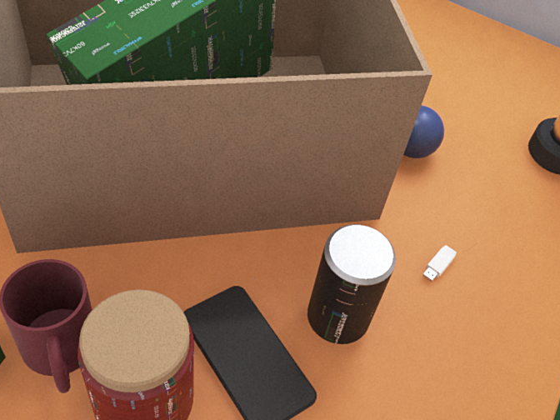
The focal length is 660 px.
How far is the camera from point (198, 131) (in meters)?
0.607

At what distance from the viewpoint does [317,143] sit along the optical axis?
0.651m

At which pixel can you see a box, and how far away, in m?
(166, 41), 0.630 m

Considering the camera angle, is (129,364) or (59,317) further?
(59,317)

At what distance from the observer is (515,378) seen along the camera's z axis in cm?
66.8

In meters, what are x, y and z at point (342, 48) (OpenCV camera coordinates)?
(0.080, -0.204, 0.839)

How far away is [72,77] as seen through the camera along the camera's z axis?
0.636 m

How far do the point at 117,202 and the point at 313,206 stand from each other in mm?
210

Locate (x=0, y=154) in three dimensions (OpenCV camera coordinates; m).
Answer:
(-0.243, -0.048, 0.585)

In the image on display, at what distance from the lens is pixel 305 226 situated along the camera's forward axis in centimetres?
76.0

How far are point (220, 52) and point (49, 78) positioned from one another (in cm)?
27.6

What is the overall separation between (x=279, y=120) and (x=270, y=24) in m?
0.173

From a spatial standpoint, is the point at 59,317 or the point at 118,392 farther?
the point at 59,317

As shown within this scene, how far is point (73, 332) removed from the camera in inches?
22.86

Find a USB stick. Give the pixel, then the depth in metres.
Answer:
(439,263), 0.735 metres

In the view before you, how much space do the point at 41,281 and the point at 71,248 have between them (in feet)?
0.320

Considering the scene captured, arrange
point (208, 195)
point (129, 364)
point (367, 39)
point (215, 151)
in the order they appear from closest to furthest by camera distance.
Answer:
point (129, 364)
point (215, 151)
point (208, 195)
point (367, 39)

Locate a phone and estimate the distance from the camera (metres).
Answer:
(249, 357), 0.644 metres

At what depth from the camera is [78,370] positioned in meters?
0.628

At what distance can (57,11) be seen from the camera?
32.13 inches
